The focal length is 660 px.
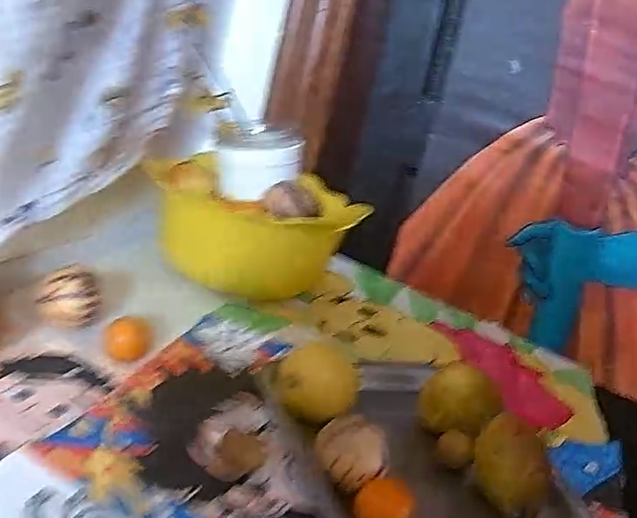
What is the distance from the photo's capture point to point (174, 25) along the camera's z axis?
56.8 cm

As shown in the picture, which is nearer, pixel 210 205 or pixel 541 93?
pixel 210 205

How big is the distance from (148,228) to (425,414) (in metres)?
0.38

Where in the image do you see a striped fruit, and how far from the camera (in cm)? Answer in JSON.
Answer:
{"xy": [69, 297], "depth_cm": 44.6}

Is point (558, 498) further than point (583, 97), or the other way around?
point (583, 97)

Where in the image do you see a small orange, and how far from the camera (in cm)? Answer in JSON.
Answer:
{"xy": [382, 507], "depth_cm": 33.9}

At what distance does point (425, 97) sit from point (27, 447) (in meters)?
0.76

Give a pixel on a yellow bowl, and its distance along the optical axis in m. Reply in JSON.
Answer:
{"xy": [249, 251], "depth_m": 0.572}

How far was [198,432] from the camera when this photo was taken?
1.281 feet

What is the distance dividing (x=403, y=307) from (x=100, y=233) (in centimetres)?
32.9

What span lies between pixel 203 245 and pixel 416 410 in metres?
0.24

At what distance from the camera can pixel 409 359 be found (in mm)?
603

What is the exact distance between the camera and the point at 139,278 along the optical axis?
0.59 m

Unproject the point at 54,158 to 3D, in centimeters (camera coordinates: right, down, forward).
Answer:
(-20.0, -8.3, 47.3)

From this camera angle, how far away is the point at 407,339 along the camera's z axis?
64.3 cm

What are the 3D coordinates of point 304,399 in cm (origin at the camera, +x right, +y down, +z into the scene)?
(-0.8, 9.2, 42.3)

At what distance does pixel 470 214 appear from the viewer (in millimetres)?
942

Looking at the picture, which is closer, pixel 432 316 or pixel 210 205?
pixel 210 205

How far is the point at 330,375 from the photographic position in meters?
0.43

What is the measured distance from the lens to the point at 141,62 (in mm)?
541
